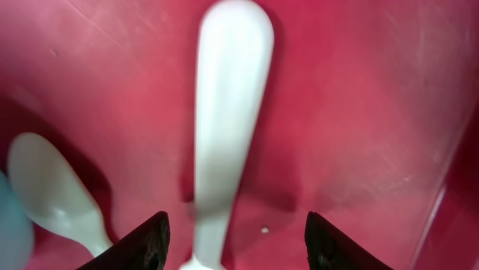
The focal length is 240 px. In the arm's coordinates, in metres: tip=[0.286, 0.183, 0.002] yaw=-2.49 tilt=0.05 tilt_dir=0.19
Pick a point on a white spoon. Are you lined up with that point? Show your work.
White spoon: pixel (52, 196)
Spot straight below the gripper: (238, 203)
Gap right in the picture ≈ -0.079 m
Gap up in the picture ≈ 0.005 m
Picture right, in the arm's axes = (cos(yaw), sin(yaw)) = (cos(-2.49), sin(-2.49)) = (-0.795, -0.606)
Picture up, in the arm's axes = (-sin(yaw), cos(yaw)) = (0.606, -0.795)
Move = gap right · picture right + gap up · picture up = -0.079 · (-0.795, -0.606) + 0.005 · (0.606, -0.795) = (0.066, 0.044) m
New position = tip + move = (0.286, 0.183) + (0.066, 0.044) = (0.352, 0.227) m
Length of the move = √(0.066² + 0.044²) = 0.079 m
Lined up (within 0.02 m)? 0.079 ≥ 0.02, so no
